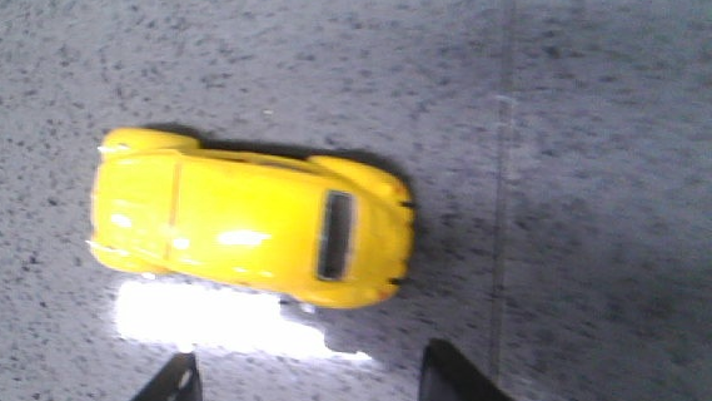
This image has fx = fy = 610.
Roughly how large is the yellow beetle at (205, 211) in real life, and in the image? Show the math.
Physical size ~ 10.5 cm
Endpoints: (92, 193), (411, 245)
Size in pixels = sqrt((411 - 92)**2 + (245 - 193)**2) = 323 px
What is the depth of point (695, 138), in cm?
19.1
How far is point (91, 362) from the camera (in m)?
0.228
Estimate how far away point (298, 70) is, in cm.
21.3
